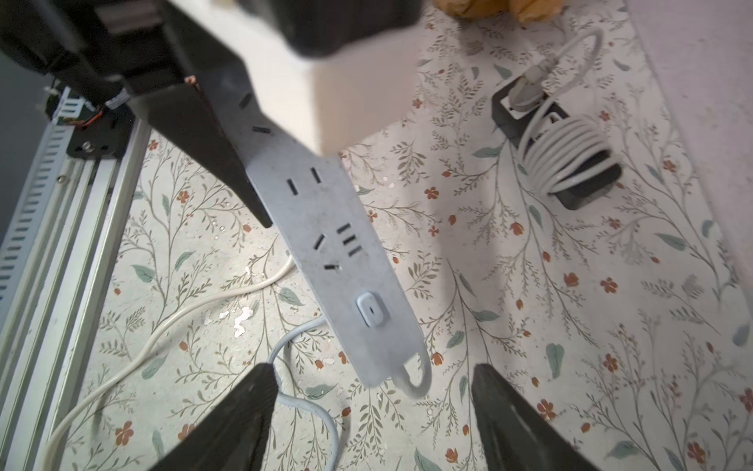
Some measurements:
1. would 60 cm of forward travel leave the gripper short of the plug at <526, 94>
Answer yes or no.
no
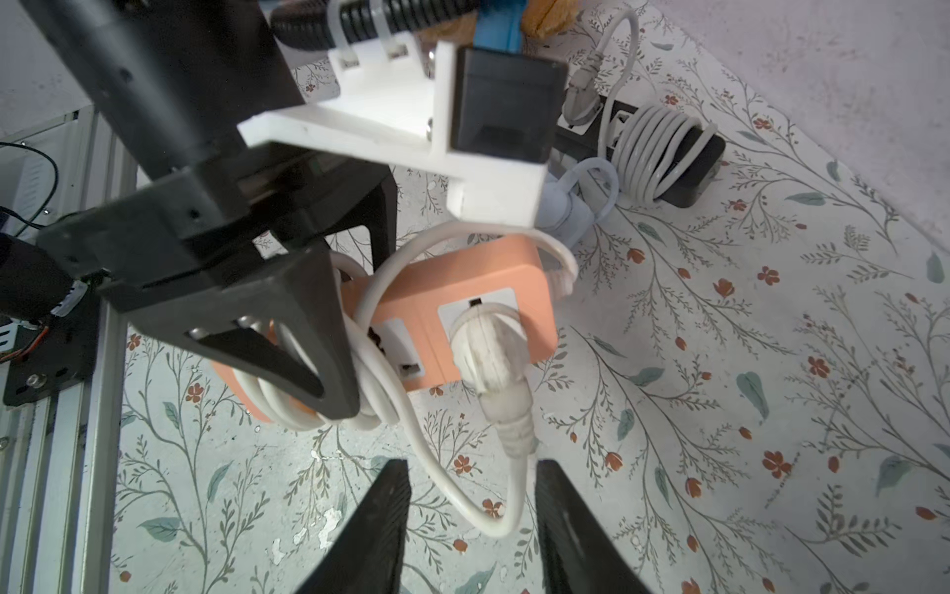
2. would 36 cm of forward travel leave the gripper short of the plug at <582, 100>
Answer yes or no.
no
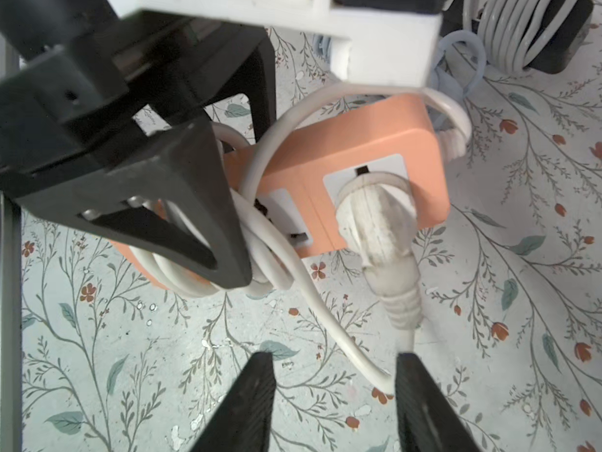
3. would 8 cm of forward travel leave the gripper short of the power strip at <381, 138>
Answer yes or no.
no
